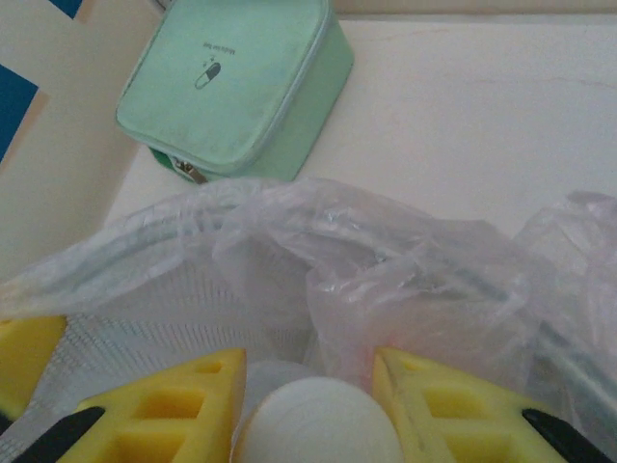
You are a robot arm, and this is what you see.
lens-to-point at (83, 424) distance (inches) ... 2.3
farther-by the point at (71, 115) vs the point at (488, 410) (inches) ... 19.4
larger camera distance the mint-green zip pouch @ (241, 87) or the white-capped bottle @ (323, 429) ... mint-green zip pouch
